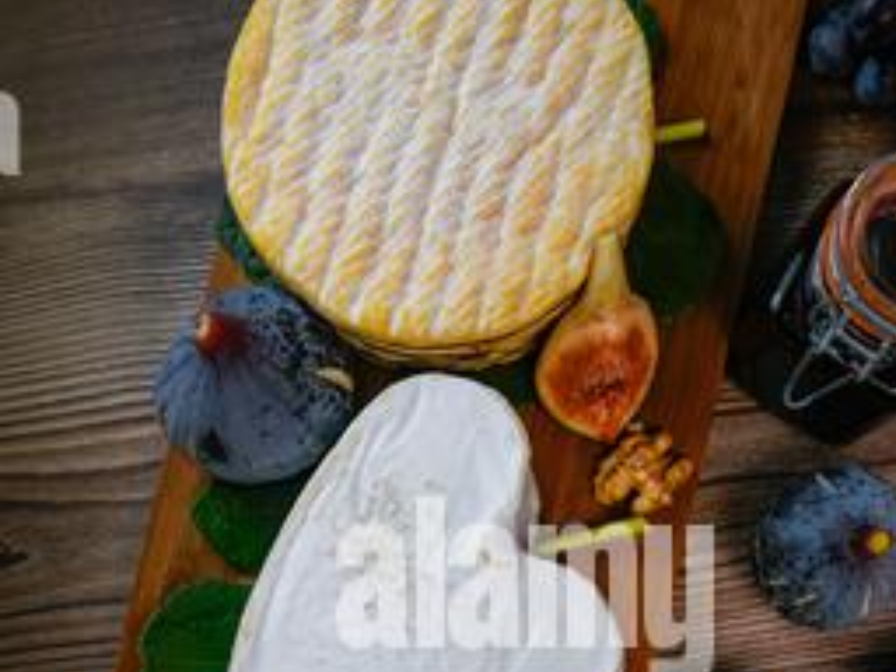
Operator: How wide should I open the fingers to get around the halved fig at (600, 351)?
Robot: Approx. 26 mm
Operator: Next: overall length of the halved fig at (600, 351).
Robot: Approx. 49 mm
